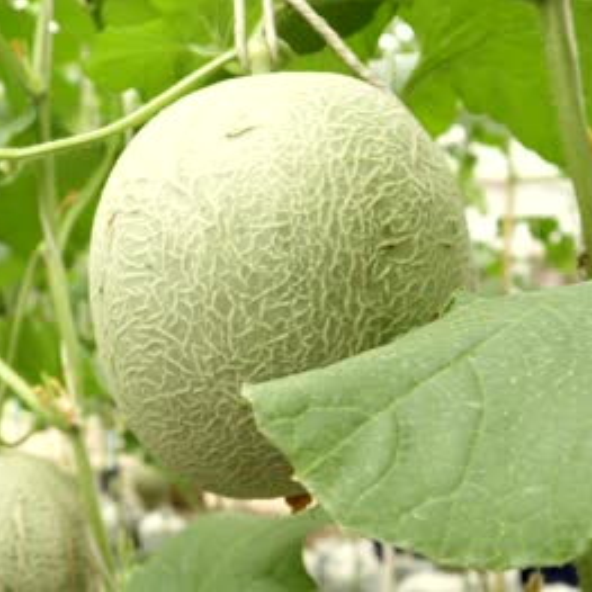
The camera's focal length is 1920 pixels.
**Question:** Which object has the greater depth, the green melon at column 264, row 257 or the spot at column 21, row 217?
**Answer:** The spot at column 21, row 217 is the more distant one.

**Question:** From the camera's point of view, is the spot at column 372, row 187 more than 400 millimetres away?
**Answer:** yes

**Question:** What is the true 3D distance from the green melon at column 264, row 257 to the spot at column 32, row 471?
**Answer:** Close to 19.3 centimetres.

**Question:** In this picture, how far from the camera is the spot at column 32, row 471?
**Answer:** Maybe 80.6 centimetres.

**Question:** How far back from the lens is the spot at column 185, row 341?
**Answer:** I'd estimate 66.5 centimetres.

